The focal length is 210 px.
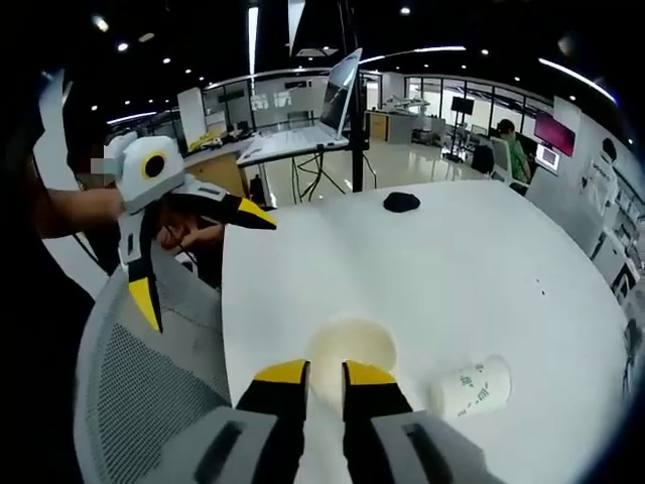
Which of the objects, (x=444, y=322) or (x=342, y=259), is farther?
(x=342, y=259)

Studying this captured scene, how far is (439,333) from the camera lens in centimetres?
25.8

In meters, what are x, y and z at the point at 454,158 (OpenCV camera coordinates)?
(2.734, -2.154, 3.475)

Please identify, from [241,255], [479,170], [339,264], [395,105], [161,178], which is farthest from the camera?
[395,105]

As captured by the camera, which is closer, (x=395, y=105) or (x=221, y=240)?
(x=221, y=240)

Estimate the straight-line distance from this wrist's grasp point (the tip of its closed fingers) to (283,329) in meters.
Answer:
0.173

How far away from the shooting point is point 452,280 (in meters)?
0.325

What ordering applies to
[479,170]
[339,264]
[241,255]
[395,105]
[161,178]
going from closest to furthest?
[161,178]
[339,264]
[241,255]
[479,170]
[395,105]

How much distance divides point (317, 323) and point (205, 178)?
182.6cm

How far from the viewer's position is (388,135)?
4.000 meters

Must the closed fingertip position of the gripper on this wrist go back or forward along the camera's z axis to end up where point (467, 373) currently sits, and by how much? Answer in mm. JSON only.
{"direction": "forward", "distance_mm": 37}

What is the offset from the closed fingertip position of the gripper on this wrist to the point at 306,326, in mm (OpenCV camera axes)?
(-35, 35, 157)

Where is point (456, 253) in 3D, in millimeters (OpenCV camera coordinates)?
(270, -15, 375)

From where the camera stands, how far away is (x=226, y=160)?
4.887ft

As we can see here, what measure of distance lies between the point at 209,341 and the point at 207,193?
20.6 cm

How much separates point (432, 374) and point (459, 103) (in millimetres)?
4667

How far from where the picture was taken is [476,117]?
3.247 metres

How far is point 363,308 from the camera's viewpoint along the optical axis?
0.988ft

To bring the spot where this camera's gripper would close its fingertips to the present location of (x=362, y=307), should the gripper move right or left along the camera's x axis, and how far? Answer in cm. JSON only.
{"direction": "right", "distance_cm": 4.5}

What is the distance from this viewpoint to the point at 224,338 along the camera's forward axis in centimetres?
27.1

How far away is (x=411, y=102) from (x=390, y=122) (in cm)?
89.8

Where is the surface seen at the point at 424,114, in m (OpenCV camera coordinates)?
(2.430, -3.542, 3.788)

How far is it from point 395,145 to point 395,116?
2.338 feet

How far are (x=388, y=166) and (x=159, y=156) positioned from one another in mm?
3298

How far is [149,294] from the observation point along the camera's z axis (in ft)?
0.455

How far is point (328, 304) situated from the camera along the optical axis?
1.018 feet

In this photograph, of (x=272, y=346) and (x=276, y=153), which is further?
(x=276, y=153)
